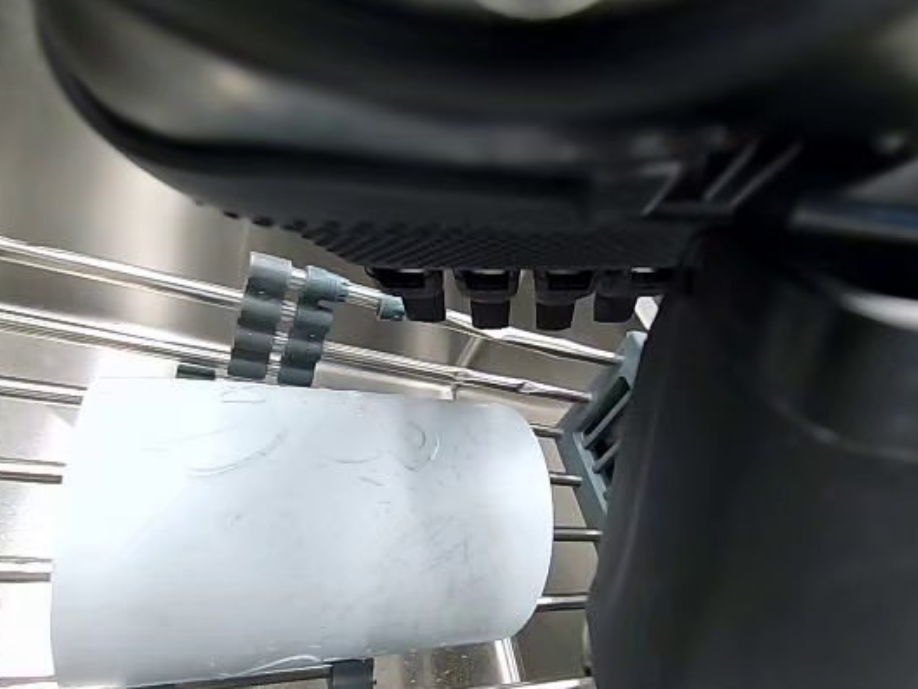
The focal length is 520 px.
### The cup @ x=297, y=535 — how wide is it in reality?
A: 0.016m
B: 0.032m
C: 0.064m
C: 0.064m

